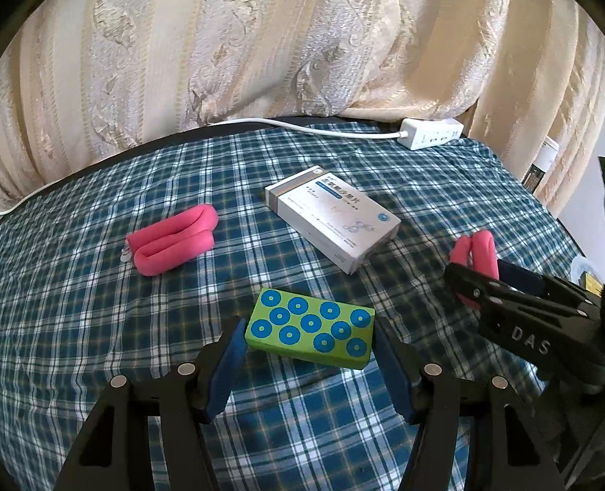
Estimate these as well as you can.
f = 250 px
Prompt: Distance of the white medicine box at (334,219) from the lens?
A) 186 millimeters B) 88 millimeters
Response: A

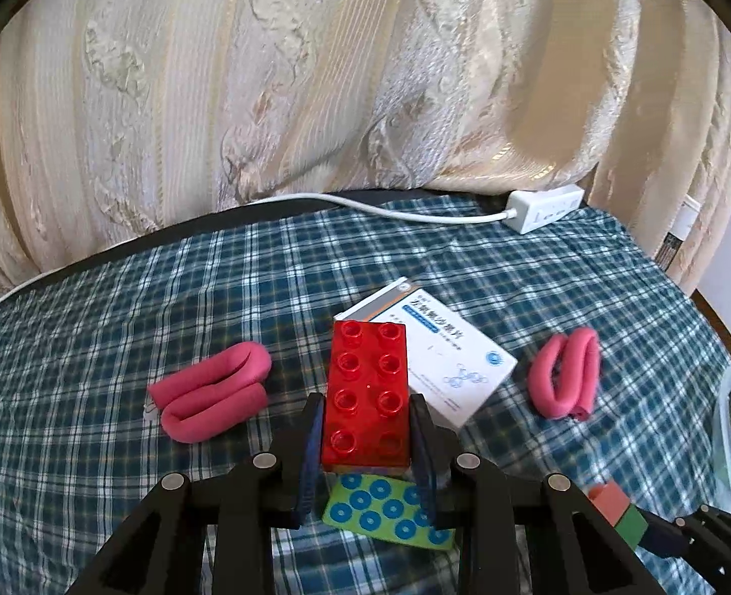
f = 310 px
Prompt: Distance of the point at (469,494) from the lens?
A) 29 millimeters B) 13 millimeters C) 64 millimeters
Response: C

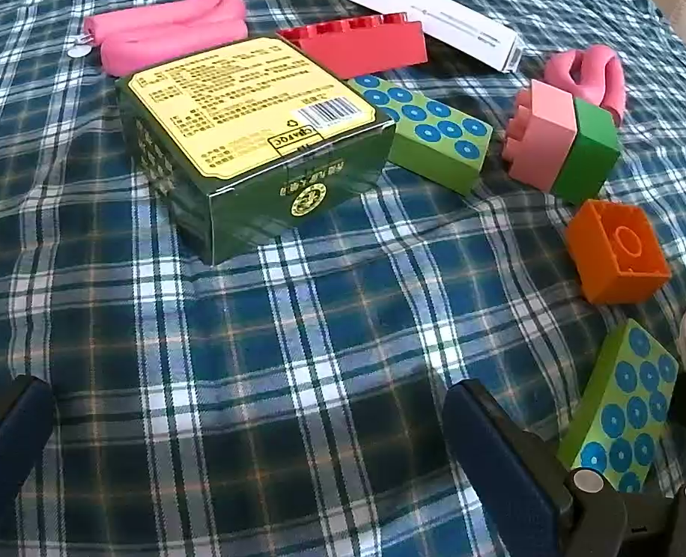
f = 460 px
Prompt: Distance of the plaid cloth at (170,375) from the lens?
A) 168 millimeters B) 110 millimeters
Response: B

